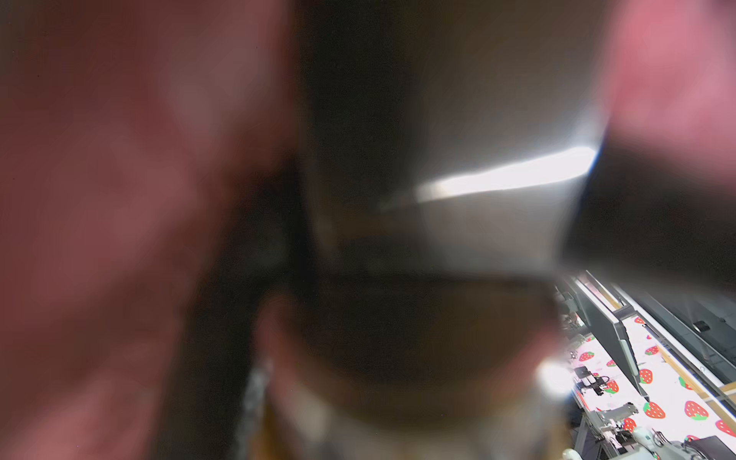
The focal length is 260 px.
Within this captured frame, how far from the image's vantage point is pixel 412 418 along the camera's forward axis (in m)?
0.06

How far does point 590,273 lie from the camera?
2.94 inches

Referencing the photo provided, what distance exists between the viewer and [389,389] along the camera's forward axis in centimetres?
6.3

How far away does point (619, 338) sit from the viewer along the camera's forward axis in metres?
0.48

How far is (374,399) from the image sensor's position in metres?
0.06
